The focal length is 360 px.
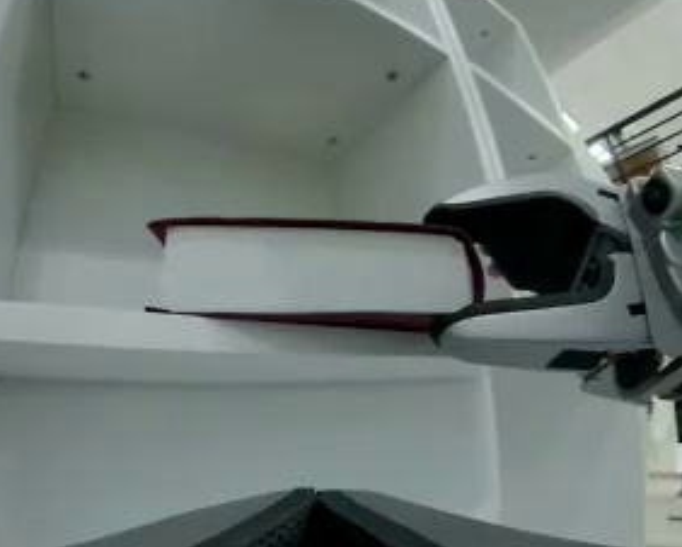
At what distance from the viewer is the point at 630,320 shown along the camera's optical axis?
14.1cm

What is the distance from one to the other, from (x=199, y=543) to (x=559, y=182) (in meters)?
0.235

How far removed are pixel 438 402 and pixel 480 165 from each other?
1.173 feet

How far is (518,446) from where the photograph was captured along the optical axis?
544 mm

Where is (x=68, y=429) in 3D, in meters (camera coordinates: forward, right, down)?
(0.265, -0.251, 0.141)

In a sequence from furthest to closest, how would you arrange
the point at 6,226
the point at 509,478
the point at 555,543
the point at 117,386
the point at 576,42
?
the point at 576,42
the point at 509,478
the point at 117,386
the point at 6,226
the point at 555,543

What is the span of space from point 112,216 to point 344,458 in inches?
15.46

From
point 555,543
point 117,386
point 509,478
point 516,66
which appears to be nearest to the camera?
point 555,543

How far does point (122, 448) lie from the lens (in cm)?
28.7

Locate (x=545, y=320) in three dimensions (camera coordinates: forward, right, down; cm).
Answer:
(14.7, 8.8, 1.9)

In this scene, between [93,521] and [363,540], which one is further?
[93,521]

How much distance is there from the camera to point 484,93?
0.423m

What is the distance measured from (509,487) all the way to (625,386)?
489mm

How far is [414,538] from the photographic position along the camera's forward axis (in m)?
0.071

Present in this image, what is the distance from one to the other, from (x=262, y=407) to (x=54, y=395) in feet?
0.703

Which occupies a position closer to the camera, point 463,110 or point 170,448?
point 170,448

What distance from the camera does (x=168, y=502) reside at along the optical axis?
0.959 ft

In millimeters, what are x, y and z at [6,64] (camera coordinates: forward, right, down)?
(187, -236, -161)

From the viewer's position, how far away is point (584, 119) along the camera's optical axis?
3.968 meters

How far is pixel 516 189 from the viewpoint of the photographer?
0.663ft

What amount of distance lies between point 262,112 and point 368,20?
0.169 m

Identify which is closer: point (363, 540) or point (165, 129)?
point (363, 540)

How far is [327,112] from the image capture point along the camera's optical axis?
445 mm
